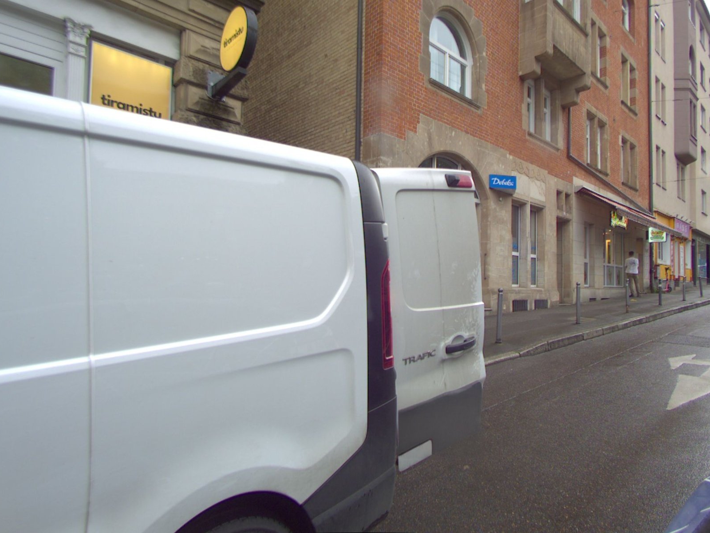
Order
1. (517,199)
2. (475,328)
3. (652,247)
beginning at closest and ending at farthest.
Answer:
(475,328) < (517,199) < (652,247)

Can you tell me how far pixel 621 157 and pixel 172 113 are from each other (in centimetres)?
2049

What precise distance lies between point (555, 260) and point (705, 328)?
169 inches

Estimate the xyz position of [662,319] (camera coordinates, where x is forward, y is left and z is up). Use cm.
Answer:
(1209, -857, -141)

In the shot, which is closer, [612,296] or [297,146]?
[297,146]

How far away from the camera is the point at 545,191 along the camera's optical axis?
43.3 ft

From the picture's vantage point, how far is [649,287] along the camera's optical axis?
795 inches

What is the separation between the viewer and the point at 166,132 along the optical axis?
140 centimetres

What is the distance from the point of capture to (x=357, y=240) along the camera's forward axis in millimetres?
1646

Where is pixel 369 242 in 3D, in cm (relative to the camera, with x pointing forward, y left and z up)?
(170, -6, 9)

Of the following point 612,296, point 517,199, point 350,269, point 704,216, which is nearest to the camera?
point 350,269

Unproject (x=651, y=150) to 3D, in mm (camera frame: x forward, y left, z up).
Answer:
(20908, -14348, 5395)

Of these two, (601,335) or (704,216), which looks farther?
(704,216)

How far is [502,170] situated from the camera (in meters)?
11.5

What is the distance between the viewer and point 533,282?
12.7 meters

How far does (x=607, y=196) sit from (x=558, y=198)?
283cm

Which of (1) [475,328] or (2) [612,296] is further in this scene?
(2) [612,296]

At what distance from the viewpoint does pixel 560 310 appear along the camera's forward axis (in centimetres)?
1208

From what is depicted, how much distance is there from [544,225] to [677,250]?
15564 millimetres

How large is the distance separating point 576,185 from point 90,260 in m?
16.1

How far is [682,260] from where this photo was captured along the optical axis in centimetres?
2440

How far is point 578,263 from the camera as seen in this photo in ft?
48.5

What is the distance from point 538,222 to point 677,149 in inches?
681
